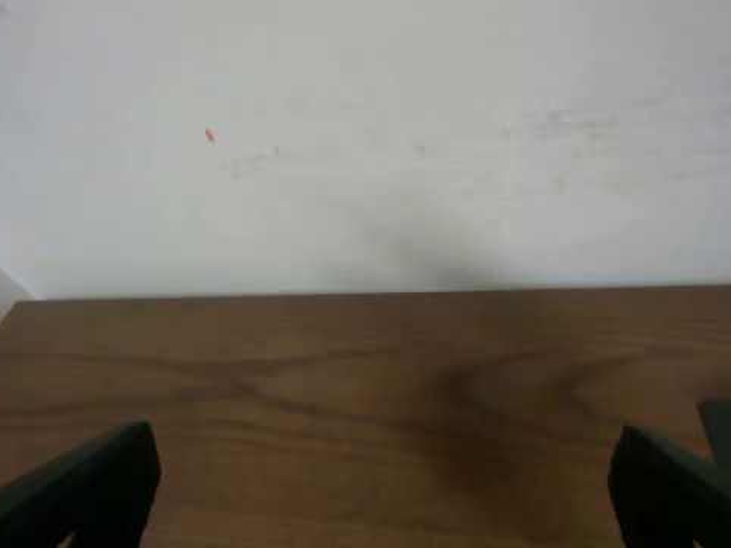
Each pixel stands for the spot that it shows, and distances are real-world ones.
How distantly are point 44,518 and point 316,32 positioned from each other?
1.132ft

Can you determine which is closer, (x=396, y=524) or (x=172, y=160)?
(x=396, y=524)

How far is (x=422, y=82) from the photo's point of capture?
1.184 feet

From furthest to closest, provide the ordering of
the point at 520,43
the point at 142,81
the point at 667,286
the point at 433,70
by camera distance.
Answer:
the point at 667,286, the point at 142,81, the point at 433,70, the point at 520,43

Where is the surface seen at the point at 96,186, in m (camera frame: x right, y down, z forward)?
(-0.257, -0.084, 0.479)

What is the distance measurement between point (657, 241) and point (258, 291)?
0.40 metres

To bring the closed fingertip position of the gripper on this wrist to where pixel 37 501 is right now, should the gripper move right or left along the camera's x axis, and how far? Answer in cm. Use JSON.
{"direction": "left", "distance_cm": 4.5}

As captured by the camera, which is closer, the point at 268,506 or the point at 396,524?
the point at 396,524

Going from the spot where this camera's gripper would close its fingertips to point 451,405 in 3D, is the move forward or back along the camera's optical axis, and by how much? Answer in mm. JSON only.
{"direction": "forward", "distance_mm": 296}

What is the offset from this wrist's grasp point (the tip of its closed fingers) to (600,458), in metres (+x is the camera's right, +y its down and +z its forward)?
(0.163, 0.096, 0.245)

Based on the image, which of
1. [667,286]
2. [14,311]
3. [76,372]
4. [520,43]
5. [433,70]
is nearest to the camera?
[520,43]

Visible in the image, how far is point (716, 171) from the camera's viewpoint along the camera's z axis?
375mm

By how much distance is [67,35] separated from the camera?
14.72 inches

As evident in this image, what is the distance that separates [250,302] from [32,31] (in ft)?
0.93

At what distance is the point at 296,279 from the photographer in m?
0.53

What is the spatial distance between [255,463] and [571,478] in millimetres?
238

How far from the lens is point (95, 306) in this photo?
560 mm

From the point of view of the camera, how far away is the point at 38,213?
20.32 inches

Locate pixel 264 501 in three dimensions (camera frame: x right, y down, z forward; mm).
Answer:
(-76, 171, 372)

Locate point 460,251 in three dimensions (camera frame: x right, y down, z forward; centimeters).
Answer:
(9.1, -2.1, 47.1)

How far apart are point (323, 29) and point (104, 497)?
0.34 metres

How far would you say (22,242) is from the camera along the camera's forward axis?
554 millimetres

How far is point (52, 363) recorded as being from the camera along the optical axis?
1.682 ft

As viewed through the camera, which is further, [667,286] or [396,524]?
[667,286]

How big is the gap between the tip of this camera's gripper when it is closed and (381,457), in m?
0.30

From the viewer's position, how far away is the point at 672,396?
0.36m

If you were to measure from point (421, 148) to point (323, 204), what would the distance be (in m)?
0.11
